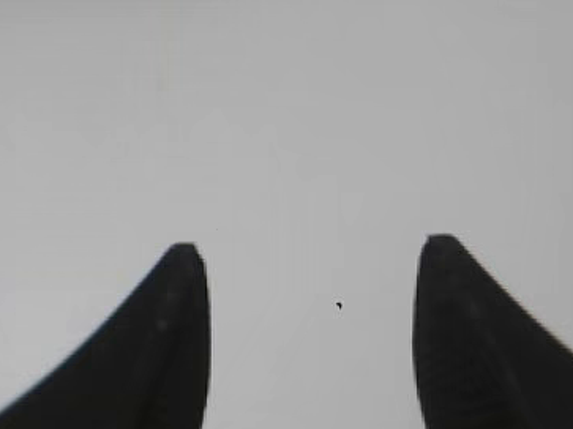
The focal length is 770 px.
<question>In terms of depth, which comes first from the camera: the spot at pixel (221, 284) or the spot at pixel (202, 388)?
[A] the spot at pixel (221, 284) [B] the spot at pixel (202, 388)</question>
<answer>B</answer>
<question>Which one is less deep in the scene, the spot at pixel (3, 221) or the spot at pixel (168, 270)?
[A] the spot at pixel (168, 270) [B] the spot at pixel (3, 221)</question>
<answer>A</answer>
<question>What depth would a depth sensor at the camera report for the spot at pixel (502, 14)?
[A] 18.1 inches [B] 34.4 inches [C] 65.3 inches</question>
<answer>A</answer>
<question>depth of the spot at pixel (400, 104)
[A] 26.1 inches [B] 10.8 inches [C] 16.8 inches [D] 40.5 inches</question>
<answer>C</answer>
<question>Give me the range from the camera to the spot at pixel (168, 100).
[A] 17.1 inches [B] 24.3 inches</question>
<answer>A</answer>
